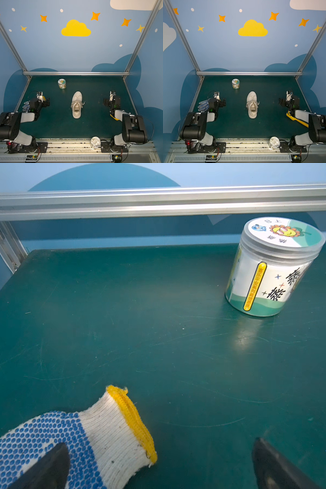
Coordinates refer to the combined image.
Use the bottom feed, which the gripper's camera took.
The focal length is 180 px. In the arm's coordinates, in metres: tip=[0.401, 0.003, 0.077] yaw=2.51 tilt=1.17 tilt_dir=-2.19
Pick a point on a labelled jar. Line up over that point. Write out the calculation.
Labelled jar: at (271, 267)
Where the gripper would land: (159, 465)
Error right in the image: about 0.121 m
Error up in the image: about 0.156 m
Image right, in the arm's axes = (cos(yaw), sin(yaw)) = (cos(2.51), sin(2.51)) = (-0.807, 0.590)
Image up, in the arm's axes = (-sin(yaw), cos(yaw)) = (-0.590, -0.807)
Move = error right * image right + error up * image up = 0.121 * (-0.807, 0.590) + 0.156 * (-0.590, -0.807) = (-0.190, -0.055) m
New position = tip + move = (0.401, 0.003) + (-0.190, -0.055) = (0.211, -0.052) m
Length of the move = sqrt((-0.190)^2 + (-0.055)^2) = 0.198 m
Lined up before the move (within 0.02 m)? 0.198 >= 0.02, so no
